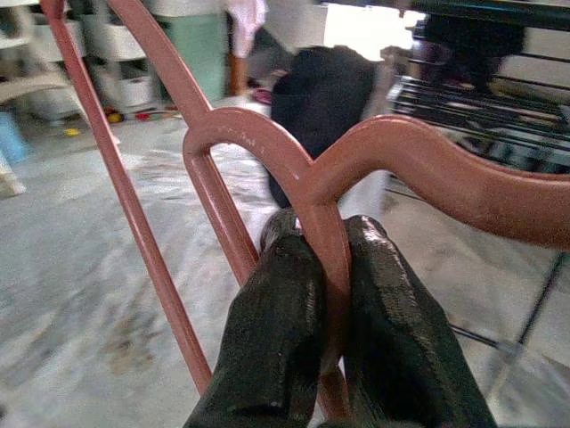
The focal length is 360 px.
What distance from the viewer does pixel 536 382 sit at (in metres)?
0.918

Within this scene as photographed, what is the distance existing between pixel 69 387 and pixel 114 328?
0.161m

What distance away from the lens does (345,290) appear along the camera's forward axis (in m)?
0.073

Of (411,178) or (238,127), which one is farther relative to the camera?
(238,127)

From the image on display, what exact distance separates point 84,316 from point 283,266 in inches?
43.30

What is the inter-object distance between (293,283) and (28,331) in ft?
3.732

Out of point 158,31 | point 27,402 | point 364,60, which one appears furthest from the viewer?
point 27,402

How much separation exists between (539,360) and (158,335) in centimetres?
102.1

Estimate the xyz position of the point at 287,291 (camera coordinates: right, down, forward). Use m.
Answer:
(0.000, 0.014, 0.064)

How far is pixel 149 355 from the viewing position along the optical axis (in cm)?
90.8

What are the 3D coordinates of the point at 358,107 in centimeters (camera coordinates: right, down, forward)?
(7.6, -10.6, 37.3)

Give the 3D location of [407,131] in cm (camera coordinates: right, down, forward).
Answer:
(2.0, -1.3, 6.0)

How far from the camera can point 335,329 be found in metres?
0.073

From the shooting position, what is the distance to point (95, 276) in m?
1.092

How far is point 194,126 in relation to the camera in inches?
3.81

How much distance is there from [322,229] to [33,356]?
108.8cm

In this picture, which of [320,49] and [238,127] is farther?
[320,49]

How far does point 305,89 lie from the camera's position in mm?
381

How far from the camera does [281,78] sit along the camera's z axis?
406mm

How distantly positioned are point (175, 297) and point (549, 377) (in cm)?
113.2

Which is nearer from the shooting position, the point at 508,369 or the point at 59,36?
the point at 59,36

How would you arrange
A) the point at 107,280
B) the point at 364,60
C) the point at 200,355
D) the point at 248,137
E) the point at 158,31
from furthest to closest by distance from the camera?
1. the point at 107,280
2. the point at 364,60
3. the point at 200,355
4. the point at 158,31
5. the point at 248,137

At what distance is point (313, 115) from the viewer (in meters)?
0.360
